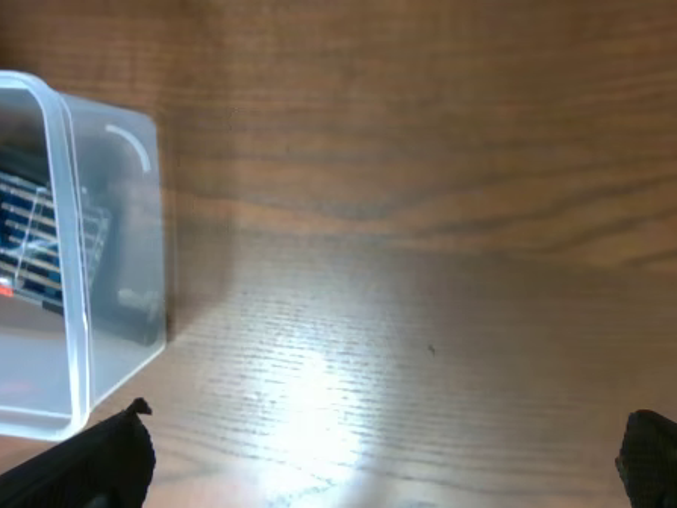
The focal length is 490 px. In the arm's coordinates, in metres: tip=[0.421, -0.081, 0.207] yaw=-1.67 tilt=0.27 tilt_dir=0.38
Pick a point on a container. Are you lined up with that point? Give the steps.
Container: pixel (34, 232)
Going straight down, the gripper lands at: (428, 262)
Gap right in the image: about -0.261 m
Gap up in the image: about 0.016 m
Image right, in the arm's axes = (cos(yaw), sin(yaw)) = (cos(-1.67), sin(-1.67)) = (-0.099, -0.995)
Image up, in the arm's axes = (-sin(yaw), cos(yaw)) = (0.995, -0.099)
Move = gap right * image right + gap up * image up = -0.261 * (-0.099, -0.995) + 0.016 * (0.995, -0.099) = (0.042, 0.258) m
Goal = tip + move = (0.421, -0.081) + (0.042, 0.258) = (0.463, 0.177) m
Length of the move = sqrt(0.042^2 + 0.258^2) = 0.261 m
Lined up (within 0.02 m)? 0.261 >= 0.02, so no
